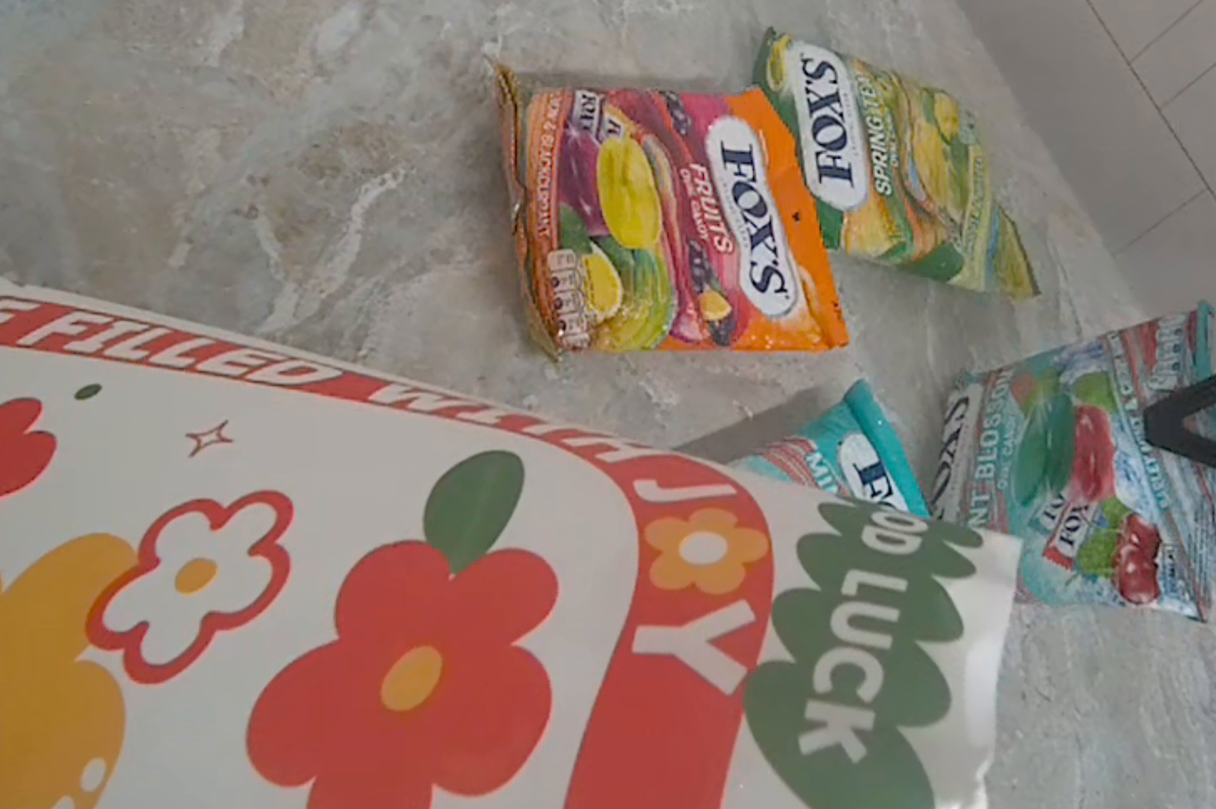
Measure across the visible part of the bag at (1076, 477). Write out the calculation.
True span ≈ 11.0 cm
Opposite edges: (1073, 602), (1080, 343)
Apparent span = √((1080 - 1073)² + (602 - 343)²) = 259 px
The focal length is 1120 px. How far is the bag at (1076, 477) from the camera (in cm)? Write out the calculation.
Depth = focal length × true span / apparent span = 1120 × 11.0 / 259 = 47.6 cm
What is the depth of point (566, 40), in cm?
57.2
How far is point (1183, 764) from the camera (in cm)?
55.5
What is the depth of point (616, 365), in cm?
49.2
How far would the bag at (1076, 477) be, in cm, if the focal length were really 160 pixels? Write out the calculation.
Depth = focal length × true span / apparent span = 160 × 11.0 / 259 = 6.8 cm
